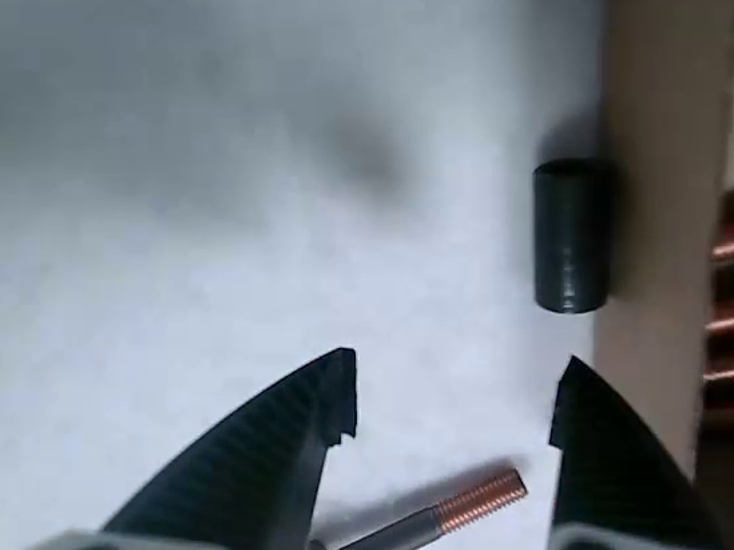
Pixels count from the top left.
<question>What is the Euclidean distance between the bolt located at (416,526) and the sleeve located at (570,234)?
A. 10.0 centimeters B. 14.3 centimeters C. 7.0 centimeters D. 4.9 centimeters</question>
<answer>A</answer>
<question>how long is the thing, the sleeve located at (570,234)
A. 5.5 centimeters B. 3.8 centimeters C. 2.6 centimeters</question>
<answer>B</answer>
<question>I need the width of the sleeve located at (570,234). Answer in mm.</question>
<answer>19 millimeters</answer>
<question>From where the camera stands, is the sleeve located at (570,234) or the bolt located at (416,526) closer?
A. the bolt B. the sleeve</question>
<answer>B</answer>
